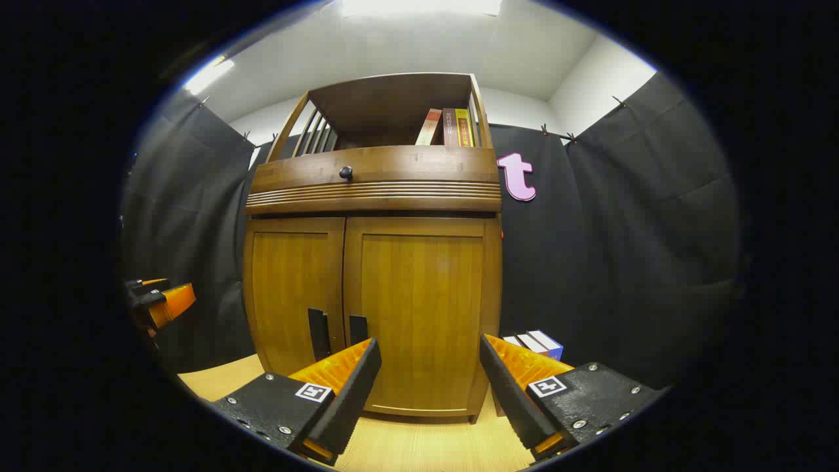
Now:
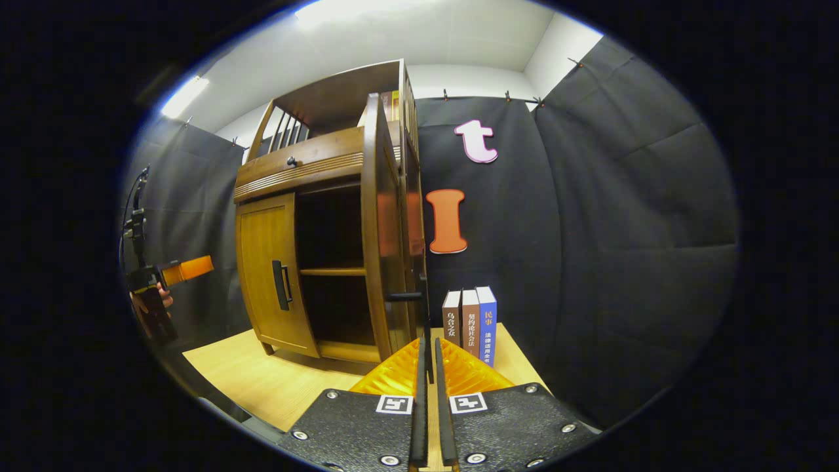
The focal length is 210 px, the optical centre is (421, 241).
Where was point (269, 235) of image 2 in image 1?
[298, 266]
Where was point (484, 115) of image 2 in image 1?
[524, 149]
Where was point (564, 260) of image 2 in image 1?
[587, 300]
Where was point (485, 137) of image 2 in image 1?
[525, 173]
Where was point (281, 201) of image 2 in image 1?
[322, 226]
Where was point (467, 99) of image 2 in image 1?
[506, 128]
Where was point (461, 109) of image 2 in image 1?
[500, 139]
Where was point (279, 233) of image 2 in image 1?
[316, 266]
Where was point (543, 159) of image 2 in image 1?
[576, 200]
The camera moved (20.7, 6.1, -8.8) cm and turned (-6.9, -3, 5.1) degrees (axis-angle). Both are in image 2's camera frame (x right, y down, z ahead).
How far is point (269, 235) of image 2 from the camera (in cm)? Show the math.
In image 1: (298, 266)
Lens distortion: too large to triangulate
Depth by eye ≈ 49.1 cm
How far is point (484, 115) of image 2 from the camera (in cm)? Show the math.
In image 1: (524, 149)
Lens distortion: too large to triangulate
Depth by eye ≈ 94.2 cm
